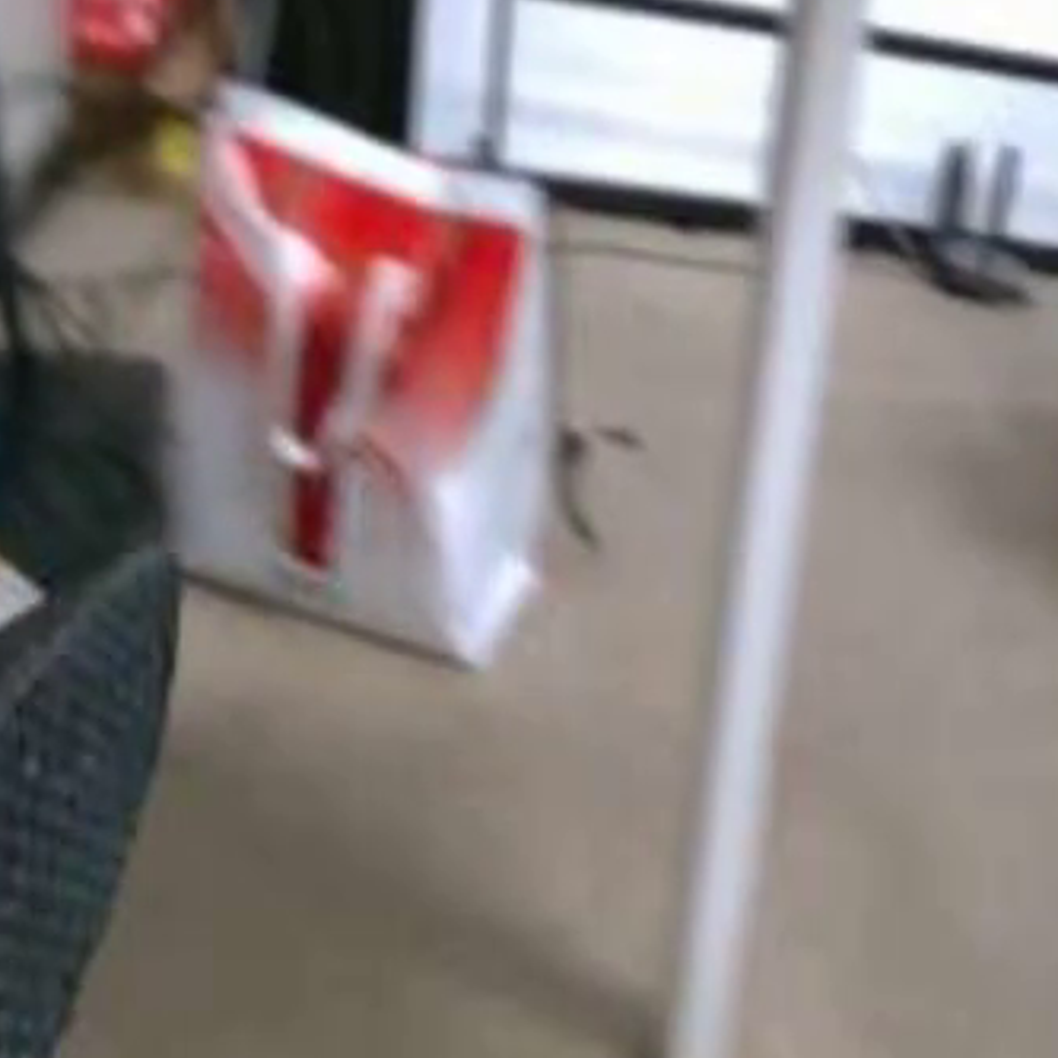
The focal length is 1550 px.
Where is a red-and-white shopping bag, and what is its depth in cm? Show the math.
Location: (370, 379)
Edges: (187, 356), (546, 400)
Apparent size = sqrt((546 - 187)^2 + (400 - 356)^2) = 362 px
Real size ≈ 30.3 cm
Distance = focal length * real size / apparent size = 1550 * 30.3 / 362 = 129.7 cm
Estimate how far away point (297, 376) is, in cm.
125.8
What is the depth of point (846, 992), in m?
1.00
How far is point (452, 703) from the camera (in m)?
1.25
